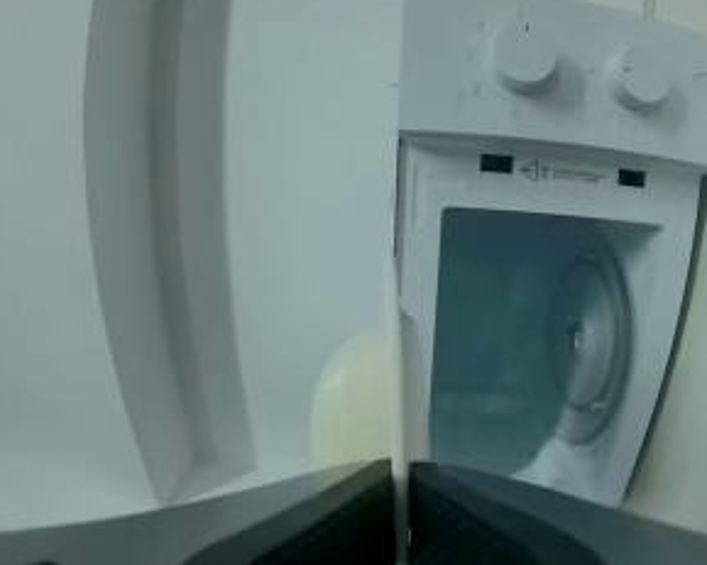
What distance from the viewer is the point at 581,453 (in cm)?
32.6

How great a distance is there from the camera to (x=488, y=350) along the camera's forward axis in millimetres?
539

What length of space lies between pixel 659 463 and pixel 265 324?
24.72 inches

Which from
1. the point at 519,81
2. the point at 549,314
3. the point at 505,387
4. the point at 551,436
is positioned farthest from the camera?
the point at 505,387

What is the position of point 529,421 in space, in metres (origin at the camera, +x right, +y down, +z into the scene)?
(0.240, 0.196, 0.456)

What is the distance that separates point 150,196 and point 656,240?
0.76 m

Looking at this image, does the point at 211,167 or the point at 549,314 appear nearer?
the point at 549,314

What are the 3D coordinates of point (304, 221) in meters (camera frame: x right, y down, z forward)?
(-0.083, -0.103, 0.624)

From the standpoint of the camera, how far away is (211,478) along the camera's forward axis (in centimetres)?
74.9

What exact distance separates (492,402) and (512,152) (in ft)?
1.35

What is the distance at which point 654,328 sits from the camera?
0.24m

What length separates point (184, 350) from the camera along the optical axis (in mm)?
737

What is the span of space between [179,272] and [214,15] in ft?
1.53

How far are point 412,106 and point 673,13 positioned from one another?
1.035 ft

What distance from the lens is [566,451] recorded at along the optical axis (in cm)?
35.7

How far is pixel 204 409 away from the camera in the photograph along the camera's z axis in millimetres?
770

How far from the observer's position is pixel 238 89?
1.929 feet

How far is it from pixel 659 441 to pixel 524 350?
267mm

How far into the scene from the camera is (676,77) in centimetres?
16.6

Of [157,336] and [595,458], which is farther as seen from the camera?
[157,336]

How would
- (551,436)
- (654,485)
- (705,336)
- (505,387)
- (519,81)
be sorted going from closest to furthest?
1. (519,81)
2. (705,336)
3. (654,485)
4. (551,436)
5. (505,387)

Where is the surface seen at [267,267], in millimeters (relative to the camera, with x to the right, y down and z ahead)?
(-152, -26, 658)

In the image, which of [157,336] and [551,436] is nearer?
[551,436]
